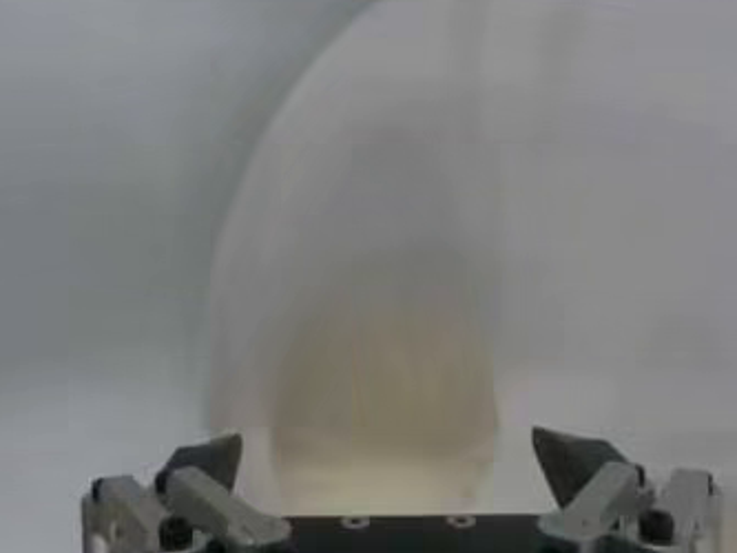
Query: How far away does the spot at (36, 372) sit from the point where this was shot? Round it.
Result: ~24 centimeters
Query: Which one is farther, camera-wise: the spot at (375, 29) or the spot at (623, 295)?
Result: the spot at (623, 295)
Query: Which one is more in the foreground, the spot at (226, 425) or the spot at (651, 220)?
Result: the spot at (226, 425)
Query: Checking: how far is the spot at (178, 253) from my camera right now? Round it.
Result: ~25 centimeters
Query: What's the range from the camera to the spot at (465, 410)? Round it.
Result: ~27 centimeters
